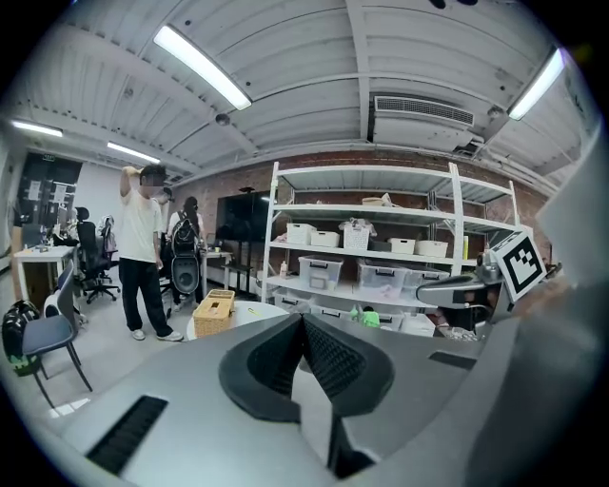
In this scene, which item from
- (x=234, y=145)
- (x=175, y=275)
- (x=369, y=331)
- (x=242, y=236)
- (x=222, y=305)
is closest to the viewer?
(x=369, y=331)

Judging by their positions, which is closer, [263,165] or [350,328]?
[350,328]

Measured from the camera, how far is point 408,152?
1640mm

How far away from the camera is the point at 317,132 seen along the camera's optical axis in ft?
6.768

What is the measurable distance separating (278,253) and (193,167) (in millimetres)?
3558

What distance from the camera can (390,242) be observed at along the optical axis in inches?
52.33

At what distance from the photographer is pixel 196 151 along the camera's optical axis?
2512 millimetres

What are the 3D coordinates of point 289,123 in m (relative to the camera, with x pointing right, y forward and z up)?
(-0.222, 1.874, 1.946)

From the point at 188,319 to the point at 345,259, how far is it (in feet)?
7.255

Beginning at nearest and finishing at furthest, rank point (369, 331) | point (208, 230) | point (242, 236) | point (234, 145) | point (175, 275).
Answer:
point (369, 331), point (175, 275), point (242, 236), point (234, 145), point (208, 230)

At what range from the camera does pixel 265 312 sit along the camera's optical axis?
0.736 meters

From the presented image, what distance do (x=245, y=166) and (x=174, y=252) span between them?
2.121m

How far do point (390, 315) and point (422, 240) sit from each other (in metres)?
1.153

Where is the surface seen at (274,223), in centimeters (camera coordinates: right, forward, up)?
(-36.4, 175.4, 27.6)

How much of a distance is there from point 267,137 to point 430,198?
2835 millimetres

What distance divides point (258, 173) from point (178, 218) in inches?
63.59

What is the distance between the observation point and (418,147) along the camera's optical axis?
151.8 centimetres

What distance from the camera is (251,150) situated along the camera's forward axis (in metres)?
2.415

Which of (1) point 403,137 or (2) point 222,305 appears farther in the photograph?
(1) point 403,137

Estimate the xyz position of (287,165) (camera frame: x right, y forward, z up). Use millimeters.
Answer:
(-273, 2279, 1367)

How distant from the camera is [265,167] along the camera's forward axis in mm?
2421

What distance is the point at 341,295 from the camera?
1.330m
